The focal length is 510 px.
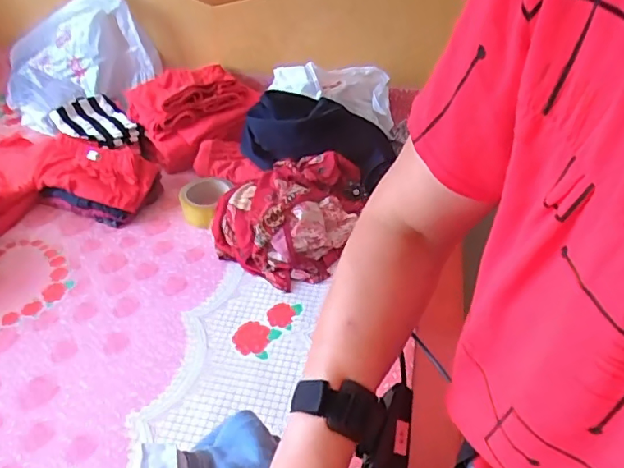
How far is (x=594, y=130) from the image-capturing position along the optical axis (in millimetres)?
223

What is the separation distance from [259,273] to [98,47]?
649 mm

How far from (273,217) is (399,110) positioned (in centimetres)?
48.0

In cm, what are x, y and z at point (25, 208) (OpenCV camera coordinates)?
(-50.1, -4.5, 91.1)

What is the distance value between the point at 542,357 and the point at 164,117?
0.88 metres

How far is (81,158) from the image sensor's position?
35.99 inches

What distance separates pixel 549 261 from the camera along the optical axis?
252 mm

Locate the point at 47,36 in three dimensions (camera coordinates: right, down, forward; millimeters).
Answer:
(-565, -422, 1111)

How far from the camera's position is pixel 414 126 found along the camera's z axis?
0.33m

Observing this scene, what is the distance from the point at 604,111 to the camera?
0.22 metres

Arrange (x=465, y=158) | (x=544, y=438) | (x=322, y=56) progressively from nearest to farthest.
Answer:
(x=544, y=438) < (x=465, y=158) < (x=322, y=56)

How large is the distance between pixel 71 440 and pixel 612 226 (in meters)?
0.63

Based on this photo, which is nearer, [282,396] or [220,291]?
[282,396]

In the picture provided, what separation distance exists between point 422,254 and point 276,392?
0.36 m

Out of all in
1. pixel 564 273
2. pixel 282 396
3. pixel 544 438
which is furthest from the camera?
pixel 282 396

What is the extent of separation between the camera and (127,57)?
3.624 ft

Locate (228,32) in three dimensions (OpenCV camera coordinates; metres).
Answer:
(-0.183, -0.444, 1.127)

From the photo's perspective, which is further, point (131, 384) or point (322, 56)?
point (322, 56)

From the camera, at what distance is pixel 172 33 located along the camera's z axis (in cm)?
111.9

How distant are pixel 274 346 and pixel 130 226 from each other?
1.175 feet

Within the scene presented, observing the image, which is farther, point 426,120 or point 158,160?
point 158,160

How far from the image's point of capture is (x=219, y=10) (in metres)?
1.08

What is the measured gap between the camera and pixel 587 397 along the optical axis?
23.6 cm
